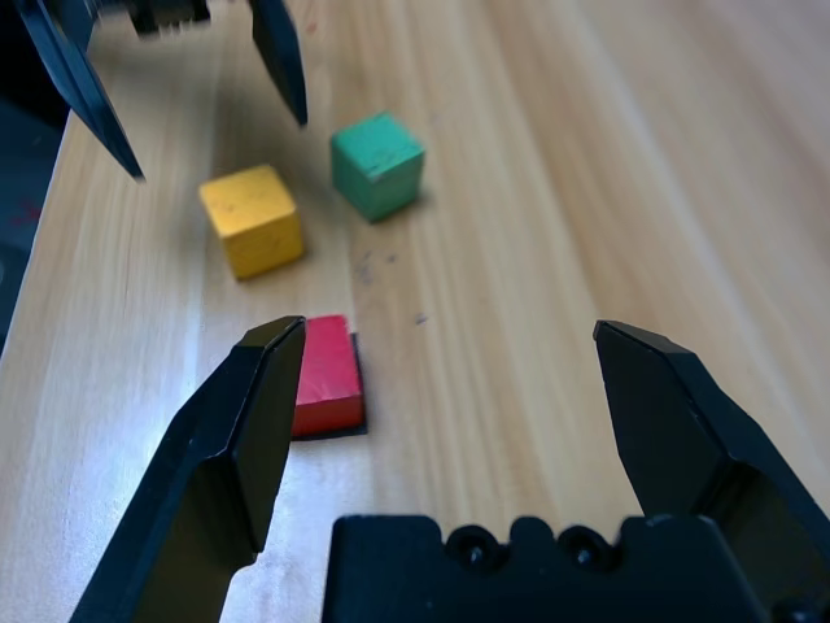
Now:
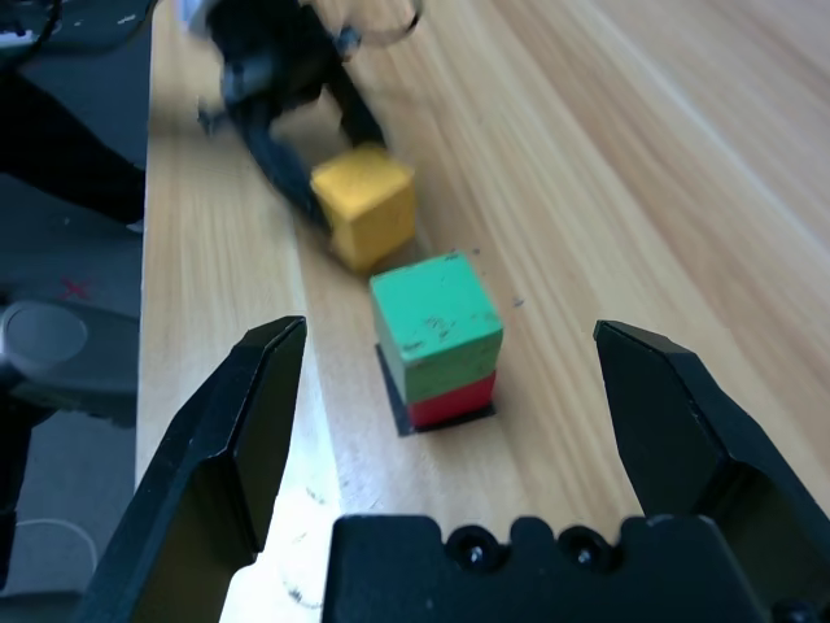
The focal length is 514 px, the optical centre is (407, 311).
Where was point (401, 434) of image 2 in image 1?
hidden
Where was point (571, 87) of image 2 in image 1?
[532, 101]
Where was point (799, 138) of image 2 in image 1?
[740, 193]
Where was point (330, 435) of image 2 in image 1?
hidden
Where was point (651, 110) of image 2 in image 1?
[605, 139]
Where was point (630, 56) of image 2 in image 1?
[599, 78]
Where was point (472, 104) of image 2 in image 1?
[428, 102]
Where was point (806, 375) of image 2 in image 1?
hidden
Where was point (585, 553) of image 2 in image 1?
on the gripper
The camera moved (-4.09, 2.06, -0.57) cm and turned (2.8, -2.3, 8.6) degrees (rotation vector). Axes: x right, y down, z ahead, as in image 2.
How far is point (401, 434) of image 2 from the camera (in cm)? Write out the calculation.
Match in image 1: hidden, so can't triangulate
Depth ~ 24.7 cm
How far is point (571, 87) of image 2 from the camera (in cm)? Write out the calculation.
Match in image 1: (532, 101)
Lens distortion: small
Without the rotation = (532, 101) rotated by (-2.8, 2.3, -8.6) degrees = (521, 110)
Parallax in x = 521 - 571 = -50 px
Pixels from centre = 521 - 407 = 114 px
Depth = (focal length * move right - pixels from centre * move ahead) / parallax = (514 * (-4.09) - 114 * (-0.57)) / (-50) = (-2102.26 - (-64.98)) / (-50) = -2037.28 / (-50) = 40.7 cm
